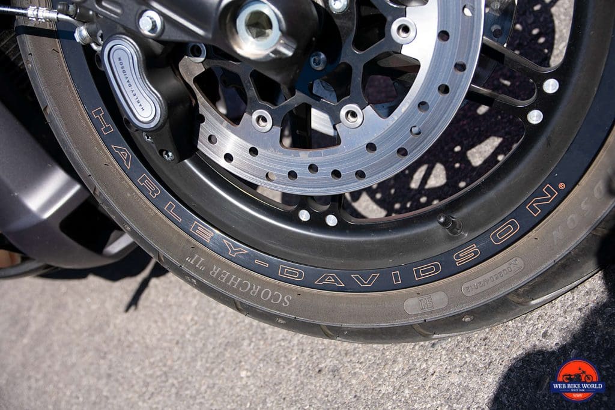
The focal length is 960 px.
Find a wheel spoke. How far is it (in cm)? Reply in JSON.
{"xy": [513, 60], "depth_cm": 94.6}
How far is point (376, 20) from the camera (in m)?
1.001
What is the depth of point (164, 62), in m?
1.041
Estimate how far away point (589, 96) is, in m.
0.904
